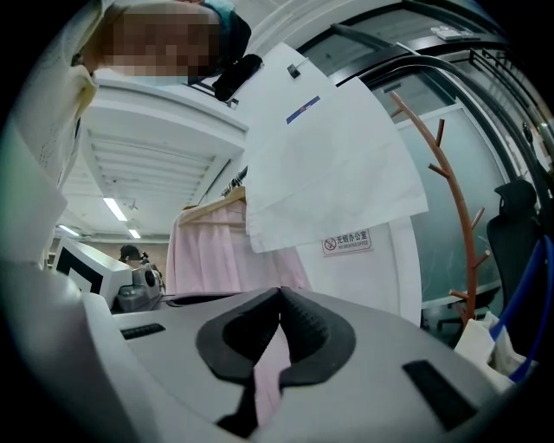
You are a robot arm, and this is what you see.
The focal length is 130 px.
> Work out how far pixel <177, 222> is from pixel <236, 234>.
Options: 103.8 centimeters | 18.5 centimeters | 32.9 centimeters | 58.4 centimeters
18.5 centimeters
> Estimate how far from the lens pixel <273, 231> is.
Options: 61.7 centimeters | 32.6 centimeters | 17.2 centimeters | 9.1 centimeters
32.6 centimeters
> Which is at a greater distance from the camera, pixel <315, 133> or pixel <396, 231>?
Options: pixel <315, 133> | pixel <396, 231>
pixel <396, 231>
